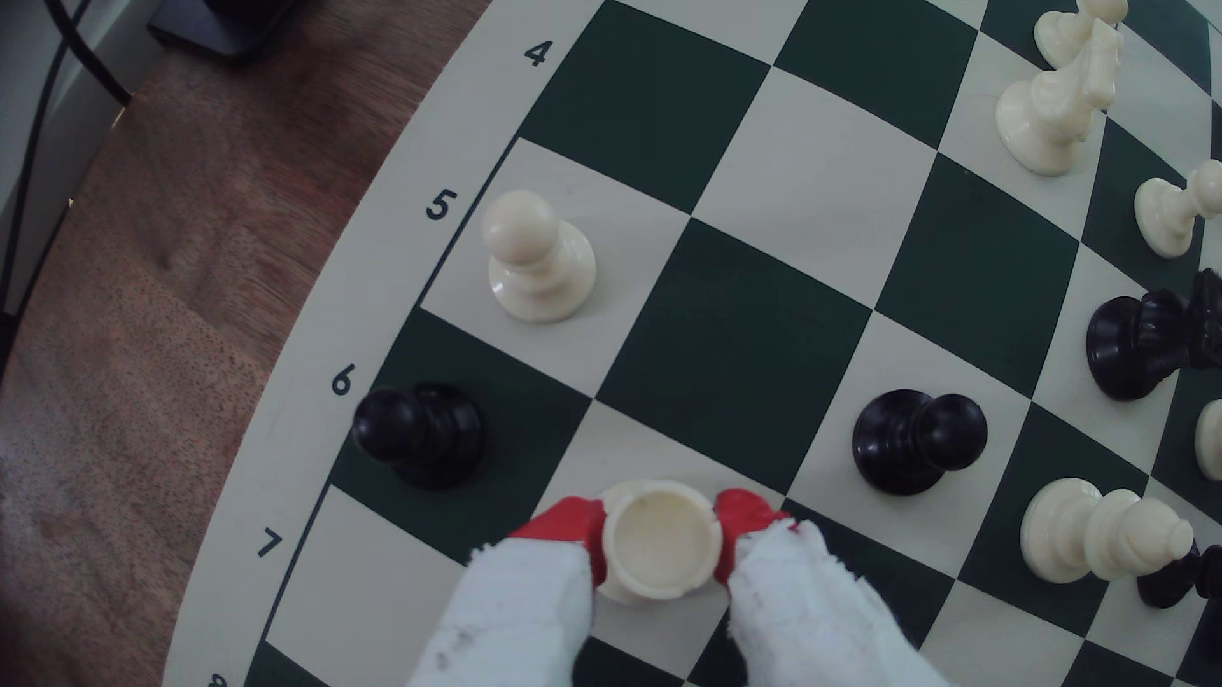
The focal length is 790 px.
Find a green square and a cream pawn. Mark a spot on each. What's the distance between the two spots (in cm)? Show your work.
Green square: pixel (734, 351), depth ≈ 13.8 cm
Cream pawn: pixel (538, 256), depth ≈ 11.5 cm
Offset in the image plane ≈ 3.4 cm
Depth offset = 13.8 − 11.5 = 2.3 cm
Total distance = √(offset in the image plane² + depth offset²) = √(3.4² + 2.3²) = 4.1 cm
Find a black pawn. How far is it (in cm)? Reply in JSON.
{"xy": [417, 432], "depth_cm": 11.1}
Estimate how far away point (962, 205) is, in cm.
14.2
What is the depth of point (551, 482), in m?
0.134
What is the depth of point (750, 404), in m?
0.136
